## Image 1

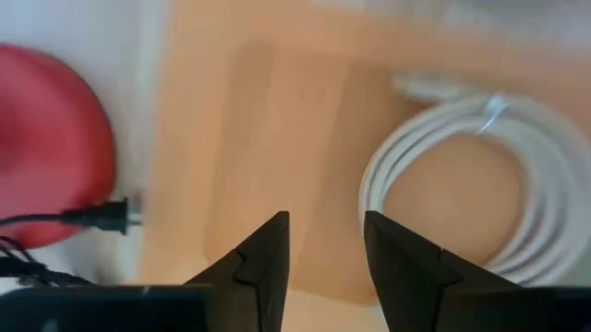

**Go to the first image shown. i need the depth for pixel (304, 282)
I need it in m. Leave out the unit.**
0.219

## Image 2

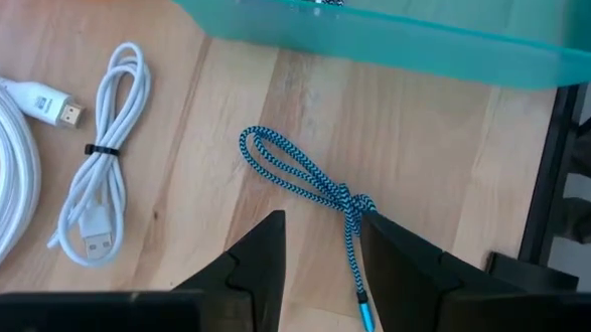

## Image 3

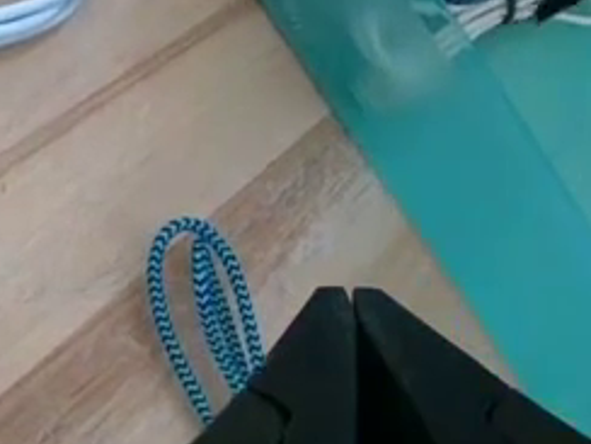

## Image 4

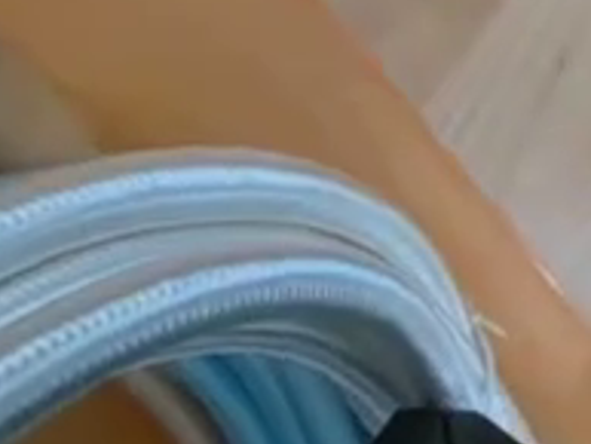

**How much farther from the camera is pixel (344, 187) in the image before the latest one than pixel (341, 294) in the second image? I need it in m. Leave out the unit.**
0.054

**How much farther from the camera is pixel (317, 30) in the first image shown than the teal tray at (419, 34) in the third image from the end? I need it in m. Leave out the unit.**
0.035

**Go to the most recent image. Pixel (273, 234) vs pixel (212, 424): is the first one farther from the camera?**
Nope

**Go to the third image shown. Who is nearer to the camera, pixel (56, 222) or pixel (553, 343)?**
pixel (56, 222)

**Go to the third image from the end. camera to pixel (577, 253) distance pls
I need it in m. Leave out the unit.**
0.208

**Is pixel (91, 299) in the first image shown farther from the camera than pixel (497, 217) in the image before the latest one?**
Nope

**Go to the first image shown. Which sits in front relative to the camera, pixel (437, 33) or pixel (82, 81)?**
pixel (437, 33)

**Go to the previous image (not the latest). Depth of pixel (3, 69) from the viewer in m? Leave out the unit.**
0.200

